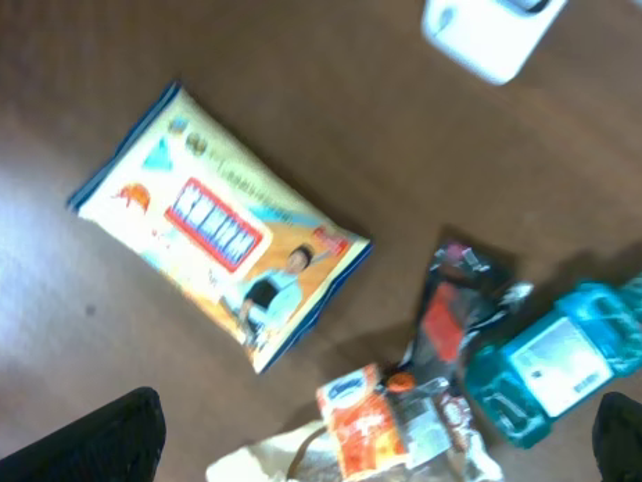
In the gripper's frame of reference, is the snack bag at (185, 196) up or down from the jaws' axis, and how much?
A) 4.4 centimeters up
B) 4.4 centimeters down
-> B)
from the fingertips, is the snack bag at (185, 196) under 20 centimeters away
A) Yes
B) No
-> B)
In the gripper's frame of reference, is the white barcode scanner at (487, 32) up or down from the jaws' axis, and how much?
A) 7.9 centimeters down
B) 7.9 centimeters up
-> B)
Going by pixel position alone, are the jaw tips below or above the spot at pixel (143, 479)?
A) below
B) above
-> B)
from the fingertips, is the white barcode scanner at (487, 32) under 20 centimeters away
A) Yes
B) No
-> B)
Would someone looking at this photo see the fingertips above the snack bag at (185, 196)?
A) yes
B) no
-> B)
